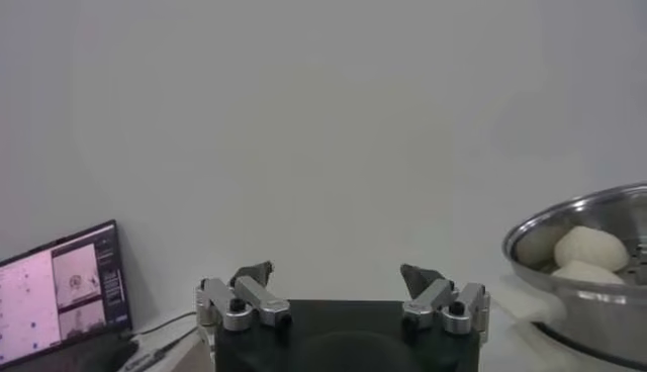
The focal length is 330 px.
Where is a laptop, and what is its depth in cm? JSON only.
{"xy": [64, 298], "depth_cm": 79.1}
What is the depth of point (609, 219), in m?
0.457
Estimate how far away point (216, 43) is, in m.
0.741
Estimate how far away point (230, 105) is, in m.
0.747
